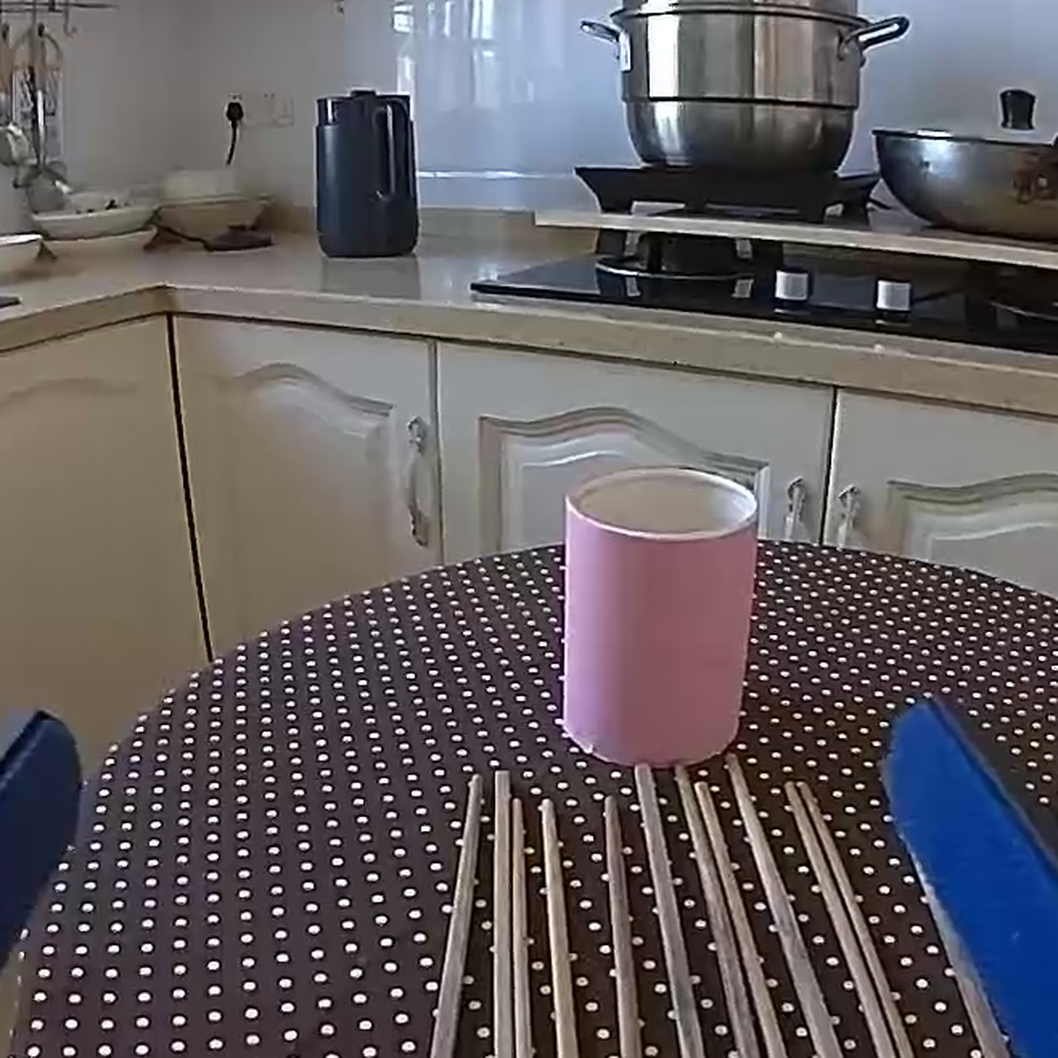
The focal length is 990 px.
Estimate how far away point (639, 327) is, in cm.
88.2
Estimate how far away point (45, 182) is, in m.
1.589
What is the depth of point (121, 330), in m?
1.147
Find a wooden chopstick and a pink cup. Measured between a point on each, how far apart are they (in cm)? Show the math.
Wooden chopstick: at (468, 856), depth ≈ 35.1 cm
Pink cup: at (655, 544), depth ≈ 37.7 cm
Offset in the image plane ≈ 13.7 cm
Depth offset = 37.7 − 35.1 = 2.6 cm
Total distance = √(offset in the image plane² + depth offset²) = √(13.7² + 2.6²) = 13.9 cm
